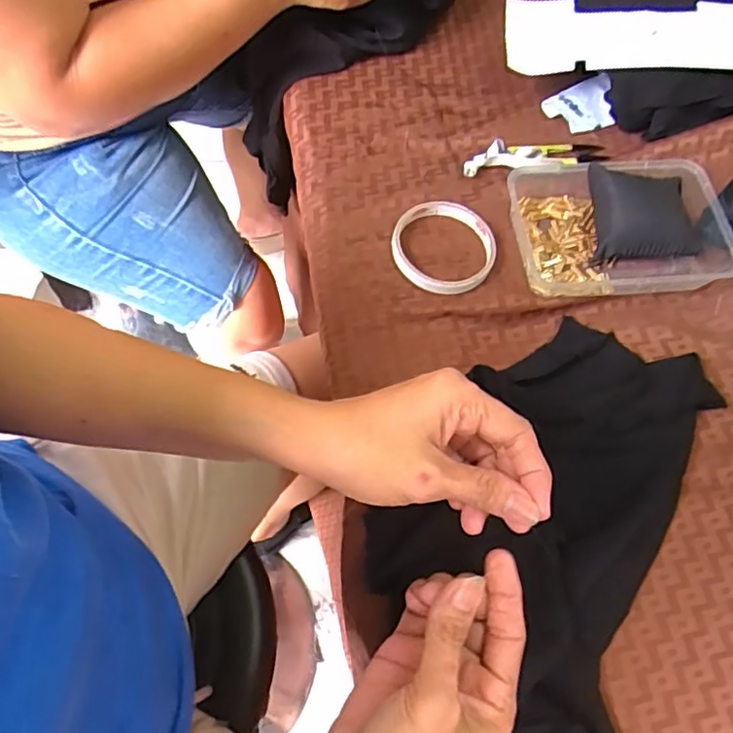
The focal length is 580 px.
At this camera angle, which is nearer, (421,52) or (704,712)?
(704,712)

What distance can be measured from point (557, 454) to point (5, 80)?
0.495m

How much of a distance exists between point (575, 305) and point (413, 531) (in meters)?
0.238

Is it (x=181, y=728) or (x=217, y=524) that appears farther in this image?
(x=217, y=524)

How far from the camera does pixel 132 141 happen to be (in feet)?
2.159

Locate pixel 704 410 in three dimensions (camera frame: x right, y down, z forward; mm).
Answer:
(269, 35, 464)

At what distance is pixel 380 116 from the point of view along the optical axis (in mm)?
544

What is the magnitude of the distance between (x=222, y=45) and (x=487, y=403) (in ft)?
1.262

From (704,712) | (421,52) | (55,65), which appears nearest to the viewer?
(704,712)

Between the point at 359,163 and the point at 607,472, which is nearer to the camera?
the point at 607,472

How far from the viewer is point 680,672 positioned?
0.388 metres

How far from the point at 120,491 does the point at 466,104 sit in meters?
0.470

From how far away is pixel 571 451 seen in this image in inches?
16.91

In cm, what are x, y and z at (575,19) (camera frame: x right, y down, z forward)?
(19.2, -31.9, 53.8)

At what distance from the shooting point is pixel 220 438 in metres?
0.305

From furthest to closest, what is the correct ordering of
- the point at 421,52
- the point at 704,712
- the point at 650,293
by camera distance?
the point at 421,52 > the point at 650,293 > the point at 704,712

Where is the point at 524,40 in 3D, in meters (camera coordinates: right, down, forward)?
(0.142, -0.294, 0.526)

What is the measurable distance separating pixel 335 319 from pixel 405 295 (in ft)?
0.195

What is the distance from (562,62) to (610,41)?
0.151ft

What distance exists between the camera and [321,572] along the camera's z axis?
3.285ft

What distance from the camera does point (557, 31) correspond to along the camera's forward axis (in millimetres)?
531

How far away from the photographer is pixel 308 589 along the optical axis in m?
0.992

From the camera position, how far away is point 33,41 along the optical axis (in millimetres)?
417
